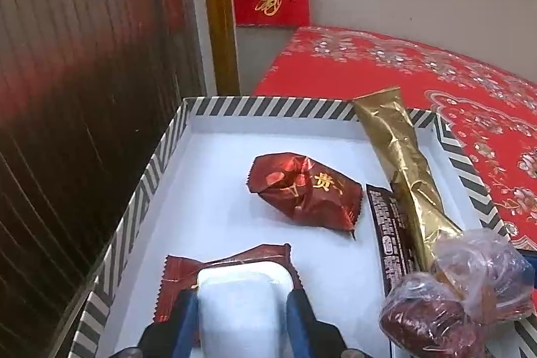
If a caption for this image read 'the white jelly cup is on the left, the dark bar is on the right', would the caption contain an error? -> No.
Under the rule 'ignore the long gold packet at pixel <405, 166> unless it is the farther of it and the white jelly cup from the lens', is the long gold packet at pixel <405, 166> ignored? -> No.
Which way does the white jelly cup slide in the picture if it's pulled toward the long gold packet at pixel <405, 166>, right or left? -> Right.
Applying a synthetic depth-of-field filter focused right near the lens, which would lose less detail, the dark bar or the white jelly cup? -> The white jelly cup.
